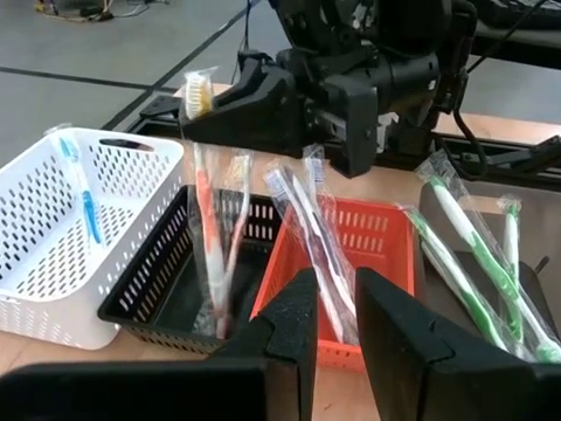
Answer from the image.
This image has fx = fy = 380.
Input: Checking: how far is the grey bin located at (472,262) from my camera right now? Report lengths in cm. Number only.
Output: 31.2
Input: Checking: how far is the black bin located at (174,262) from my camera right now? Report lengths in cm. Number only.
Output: 35.7
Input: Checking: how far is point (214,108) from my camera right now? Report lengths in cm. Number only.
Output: 25.7
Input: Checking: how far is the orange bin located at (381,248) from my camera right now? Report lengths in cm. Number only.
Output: 36.3
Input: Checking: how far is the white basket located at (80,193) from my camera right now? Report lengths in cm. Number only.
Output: 37.9
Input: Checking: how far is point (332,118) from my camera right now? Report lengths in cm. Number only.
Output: 22.1
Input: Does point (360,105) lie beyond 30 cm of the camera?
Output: No
